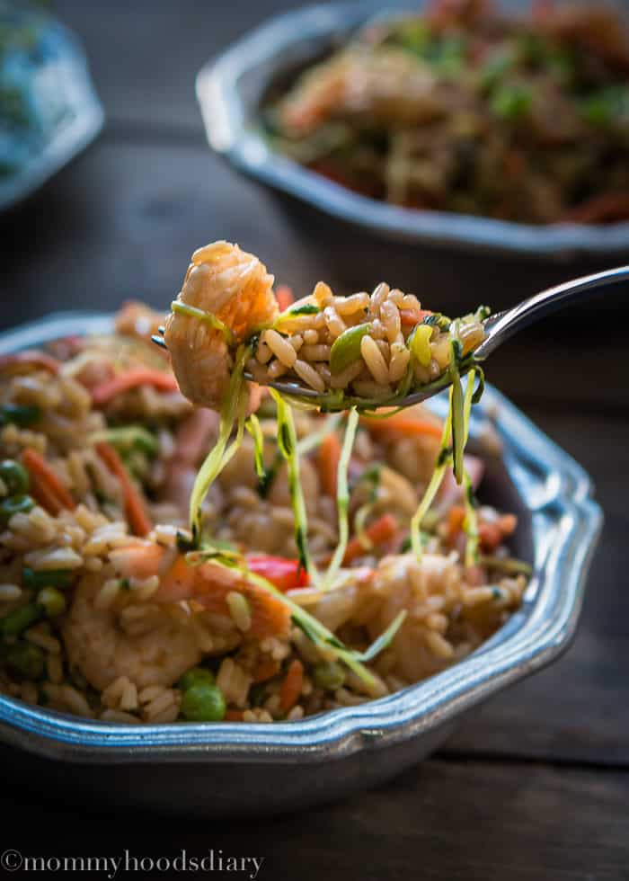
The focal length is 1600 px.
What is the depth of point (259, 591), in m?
0.325
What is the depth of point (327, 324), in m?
0.304
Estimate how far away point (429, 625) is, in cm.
33.7
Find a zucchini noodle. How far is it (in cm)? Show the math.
Location: (315, 626)
Edges: (193, 552), (378, 683)
Size in the image = √((378 - 193)² + (683 - 552)²) = 227 px
Actual size ≈ 4.7 cm
Depth = focal length · actual size / size in the image = 1600 · 4.7 / 227 = 33.1 cm
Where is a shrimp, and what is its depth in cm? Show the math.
Location: (155, 621)
Edges: (65, 636), (280, 600)
Size in the image = √((280 - 65)² + (636 - 600)²) = 218 px
Actual size ≈ 4.4 cm
Depth = focal length · actual size / size in the image = 1600 · 4.4 / 218 = 32.3 cm
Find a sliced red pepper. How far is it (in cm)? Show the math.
Location: (279, 571)
Edges: (246, 558), (308, 582)
Size in the image = √((308 - 246)² + (582 - 558)²) = 66 px
Actual size ≈ 1.4 cm
Depth = focal length · actual size / size in the image = 1600 · 1.4 / 66 = 33.9 cm
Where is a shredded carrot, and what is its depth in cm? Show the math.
Location: (128, 490)
Edges: (102, 440), (146, 534)
Size in the image = √((146 - 102)² + (534 - 440)²) = 104 px
Actual size ≈ 2.3 cm
Depth = focal length · actual size / size in the image = 1600 · 2.3 / 104 = 35.4 cm
